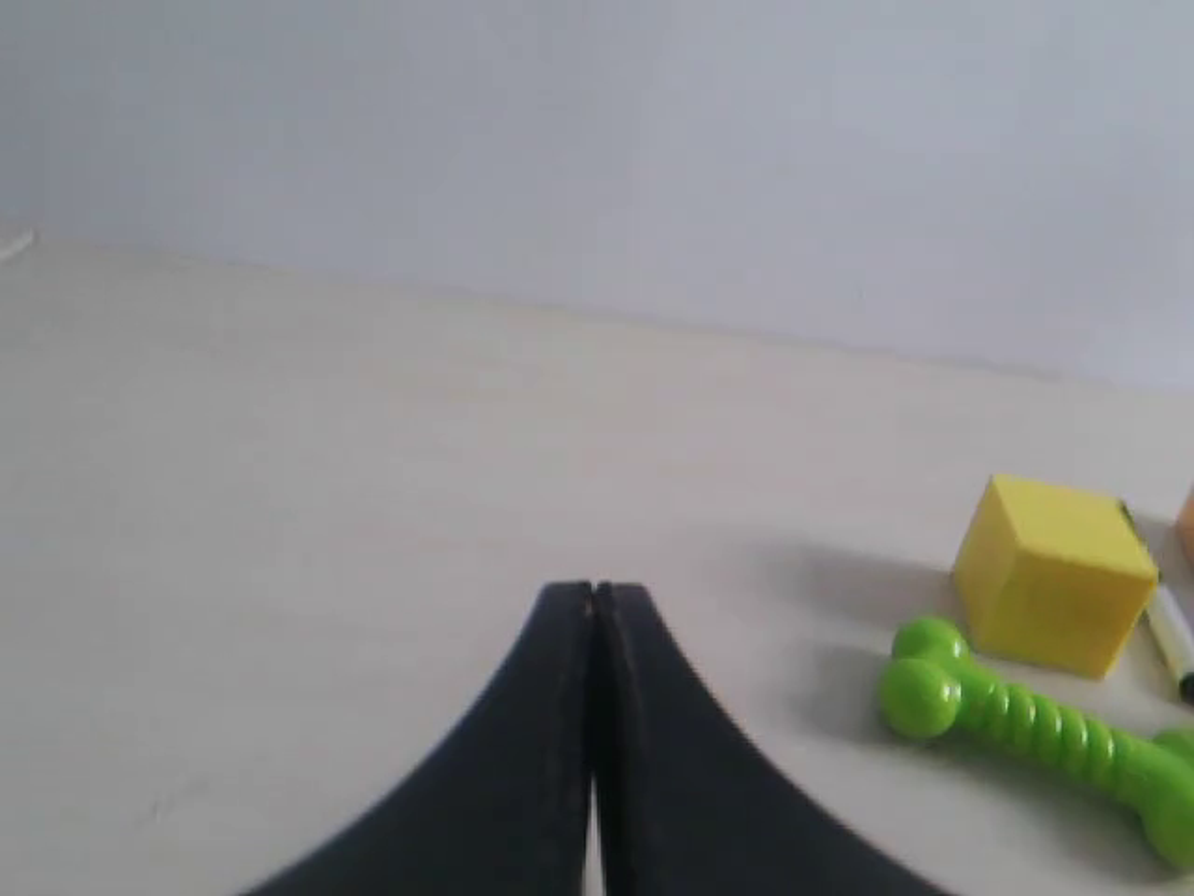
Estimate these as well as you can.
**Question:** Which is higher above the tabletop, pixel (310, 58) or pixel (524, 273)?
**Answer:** pixel (310, 58)

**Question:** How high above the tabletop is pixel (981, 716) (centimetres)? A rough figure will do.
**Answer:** 2

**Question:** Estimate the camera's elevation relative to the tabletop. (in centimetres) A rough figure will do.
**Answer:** 28

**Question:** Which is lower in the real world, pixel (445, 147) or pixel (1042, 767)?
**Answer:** pixel (1042, 767)

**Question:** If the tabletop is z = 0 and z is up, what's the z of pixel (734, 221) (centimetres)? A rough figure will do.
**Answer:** 9

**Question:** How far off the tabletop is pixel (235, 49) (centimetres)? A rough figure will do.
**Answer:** 15

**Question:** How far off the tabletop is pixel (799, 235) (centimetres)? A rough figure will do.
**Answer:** 9

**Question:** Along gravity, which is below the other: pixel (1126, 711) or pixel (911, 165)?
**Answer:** pixel (1126, 711)

